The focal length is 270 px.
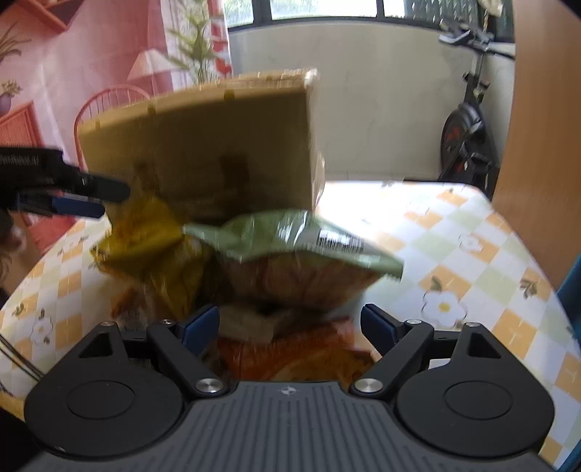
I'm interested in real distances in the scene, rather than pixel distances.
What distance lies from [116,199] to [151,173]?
0.088 meters

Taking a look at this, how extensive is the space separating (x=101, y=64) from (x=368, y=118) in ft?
4.480

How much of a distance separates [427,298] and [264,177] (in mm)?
217

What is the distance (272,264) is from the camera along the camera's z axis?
18.0cm

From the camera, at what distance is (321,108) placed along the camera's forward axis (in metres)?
1.407

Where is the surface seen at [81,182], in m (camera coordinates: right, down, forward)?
(-0.143, -0.042, 0.145)

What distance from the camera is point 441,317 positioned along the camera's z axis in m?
0.246

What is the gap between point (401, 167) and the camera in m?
1.522

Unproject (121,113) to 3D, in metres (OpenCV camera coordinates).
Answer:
(-0.170, -0.133, 0.217)

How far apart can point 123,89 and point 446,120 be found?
1.544 metres

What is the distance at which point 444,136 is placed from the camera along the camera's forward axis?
1.216 metres

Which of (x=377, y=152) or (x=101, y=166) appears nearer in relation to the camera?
(x=101, y=166)

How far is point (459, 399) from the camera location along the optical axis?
4.5 cm

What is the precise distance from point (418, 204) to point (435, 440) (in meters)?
0.446

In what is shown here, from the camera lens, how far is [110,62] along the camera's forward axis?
701mm

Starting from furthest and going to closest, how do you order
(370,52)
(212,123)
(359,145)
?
1. (359,145)
2. (370,52)
3. (212,123)

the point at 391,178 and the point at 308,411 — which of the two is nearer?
the point at 308,411

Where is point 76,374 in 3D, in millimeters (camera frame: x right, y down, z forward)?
(-55, 34, 49)

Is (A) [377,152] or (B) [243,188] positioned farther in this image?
(A) [377,152]

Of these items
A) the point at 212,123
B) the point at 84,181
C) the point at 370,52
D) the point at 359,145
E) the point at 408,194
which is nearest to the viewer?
the point at 84,181

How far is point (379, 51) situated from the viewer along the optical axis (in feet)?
3.665

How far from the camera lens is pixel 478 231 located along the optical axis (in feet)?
1.143

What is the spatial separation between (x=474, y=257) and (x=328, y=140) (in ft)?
4.492
